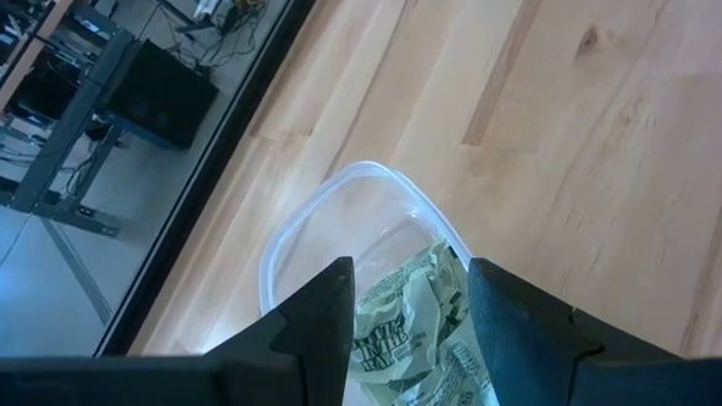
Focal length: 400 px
Q: How much distance separates the camera from the crumpled green-and-white packet near <411, 331>?
A: 0.075 metres B: 0.038 metres C: 0.146 metres D: 0.287 metres
A: C
Q: How much distance separates the camera from point <107, 67>?
A: 2.217 metres B: 3.311 metres
A: A
Q: How much distance separates the camera from point <681, 263>?
A: 0.241 metres B: 0.045 metres C: 0.138 metres D: 0.079 metres
A: C
Q: How much distance separates the camera from point <499, 337>?
A: 0.051 metres B: 0.031 metres C: 0.084 metres D: 0.137 metres
A: C
Q: How much distance separates the camera from point <278, 83>?
A: 0.365 metres B: 0.621 metres C: 1.057 metres
A: A
Q: How much distance separates the camera from point <229, 135>?
A: 0.514 metres B: 0.363 metres
A: B
